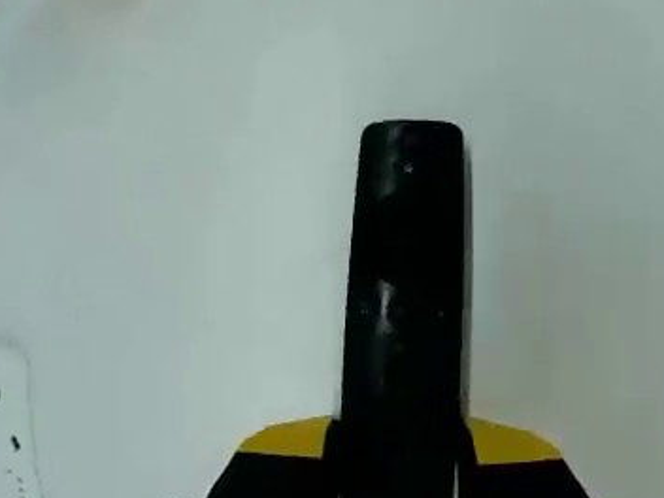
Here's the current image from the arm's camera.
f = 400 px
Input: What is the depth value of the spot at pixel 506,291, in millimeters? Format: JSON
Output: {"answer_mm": 131}
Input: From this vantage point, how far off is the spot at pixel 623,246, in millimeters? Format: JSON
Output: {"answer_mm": 123}
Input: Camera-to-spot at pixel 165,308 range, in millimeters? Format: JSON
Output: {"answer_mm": 162}
